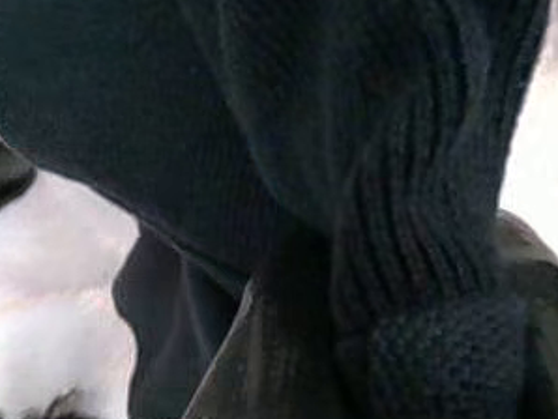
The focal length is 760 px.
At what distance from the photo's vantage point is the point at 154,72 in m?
0.098

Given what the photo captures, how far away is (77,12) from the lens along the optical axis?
102mm

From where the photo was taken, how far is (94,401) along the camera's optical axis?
753 mm

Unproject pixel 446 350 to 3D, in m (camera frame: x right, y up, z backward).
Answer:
(0.013, -0.011, -0.056)

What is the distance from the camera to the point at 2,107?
11.0 cm

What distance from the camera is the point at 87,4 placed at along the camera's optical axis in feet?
0.335

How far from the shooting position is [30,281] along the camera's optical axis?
2.536 feet

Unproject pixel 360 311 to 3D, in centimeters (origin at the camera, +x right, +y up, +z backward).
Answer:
(0.6, -0.8, -5.9)

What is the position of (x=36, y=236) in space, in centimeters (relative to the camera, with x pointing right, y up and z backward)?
(-24.8, -2.9, -78.5)

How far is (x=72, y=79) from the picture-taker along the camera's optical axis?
0.104 m

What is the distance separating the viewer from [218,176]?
0.097m

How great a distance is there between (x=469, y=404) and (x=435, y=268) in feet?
0.035

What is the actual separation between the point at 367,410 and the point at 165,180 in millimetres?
54

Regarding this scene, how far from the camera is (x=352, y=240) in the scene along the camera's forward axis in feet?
0.198
